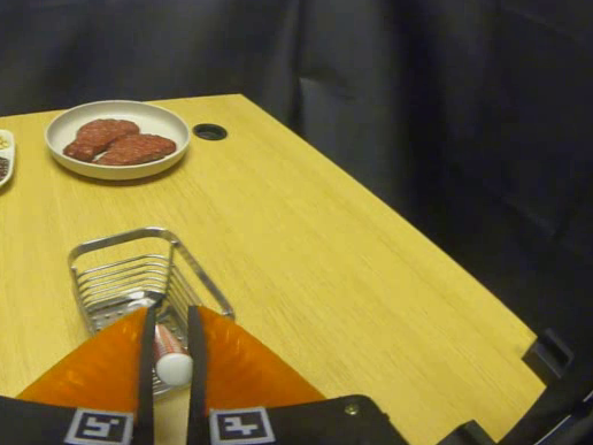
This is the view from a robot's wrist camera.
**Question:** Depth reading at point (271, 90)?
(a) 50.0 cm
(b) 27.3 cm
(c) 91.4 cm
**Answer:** (c) 91.4 cm

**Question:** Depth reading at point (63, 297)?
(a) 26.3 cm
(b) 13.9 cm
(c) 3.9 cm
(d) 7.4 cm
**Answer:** (a) 26.3 cm

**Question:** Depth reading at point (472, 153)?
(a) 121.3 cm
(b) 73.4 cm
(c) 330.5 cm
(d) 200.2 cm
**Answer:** (b) 73.4 cm

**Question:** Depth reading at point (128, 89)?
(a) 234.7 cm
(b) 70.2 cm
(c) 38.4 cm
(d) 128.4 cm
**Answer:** (b) 70.2 cm

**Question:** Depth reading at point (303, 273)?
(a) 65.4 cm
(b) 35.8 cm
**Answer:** (b) 35.8 cm

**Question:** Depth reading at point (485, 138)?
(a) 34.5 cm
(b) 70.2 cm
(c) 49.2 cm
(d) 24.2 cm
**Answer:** (b) 70.2 cm

